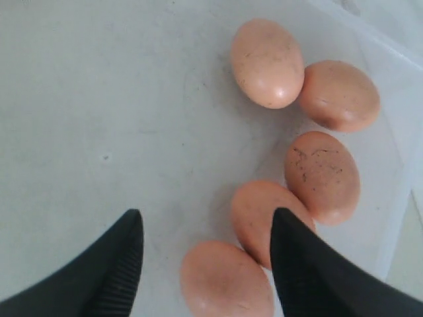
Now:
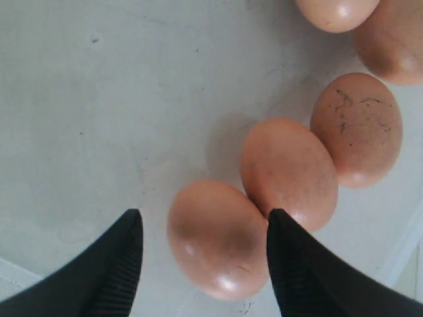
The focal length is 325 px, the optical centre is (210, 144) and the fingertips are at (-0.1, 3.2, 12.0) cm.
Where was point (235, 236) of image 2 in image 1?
[236, 282]
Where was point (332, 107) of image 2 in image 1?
[293, 163]
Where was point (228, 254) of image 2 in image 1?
[230, 297]
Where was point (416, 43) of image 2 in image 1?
[343, 100]
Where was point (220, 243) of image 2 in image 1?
[224, 289]
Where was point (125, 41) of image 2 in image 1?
[128, 152]
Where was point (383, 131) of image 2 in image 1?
[335, 173]
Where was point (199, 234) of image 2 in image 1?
[205, 284]
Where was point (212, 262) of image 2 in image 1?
[218, 304]
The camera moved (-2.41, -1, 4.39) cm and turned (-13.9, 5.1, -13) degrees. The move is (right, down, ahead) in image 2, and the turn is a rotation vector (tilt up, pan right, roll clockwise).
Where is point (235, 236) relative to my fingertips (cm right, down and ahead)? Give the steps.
Same point in image 1: (236, 282)
Lens distortion: small
Corrected for the turn = (236, 282) rotated by (13.9, -5.1, 13) degrees = (185, 196)
Parallax in x = 185 - 235 = -50 px
Pixels from centre = 185 - 210 = -25 px
Depth = (focal length · move right - pixels from centre · move ahead) / parallax = (325 · (-2.41) - (-25) · 4.39) / (-50) = (-783.25 - (-109.75)) / (-50) = -673.5 / (-50) = 13.5 cm
Right of the camera = (x - centre x) · depth / focal length = (235 - 210) · 13.5 / 325 = 1.0 cm
Down from the camera = (y - centre y) · depth / focal length = (236 - 144) · 13.5 / 325 = 3.8 cm
Offset = (right, down, depth) - fingertips = (1.0, 3.8, 13.5) - (-0.1, 3.2, 12.0) = (1.1, 0.6, 1.5) cm
Between the fingers? maybe
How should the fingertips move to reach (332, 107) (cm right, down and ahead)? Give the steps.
Same point in image 1: (293, 163)
Lens distortion: small
Corrected for the turn = (293, 163) rotated by (13.9, -5.1, 13) degrees = (266, 99)
Parallax in x = 266 - 332 = -66 px
Pixels from centre = 266 - 210 = 56 px
Depth = (focal length · move right - pixels from centre · move ahead) / parallax = (325 · (-2.41) - 56 · 4.39) / (-66) = (-783.25 - 245.84) / (-66) = -1029.09 / (-66) = 15.6 cm
Right of the camera = (x - centre x) · depth / focal length = (332 - 210) · 15.6 / 325 = 5.9 cm
Down from the camera = (y - centre y) · depth / focal length = (107 - 144) · 15.6 / 325 = -1.8 cm
Offset = (right, down, depth) - fingertips = (5.9, -1.8, 15.6) - (-0.1, 3.2, 12.0) = (6.0, -5.0, 3.6) cm
Between the fingers? no
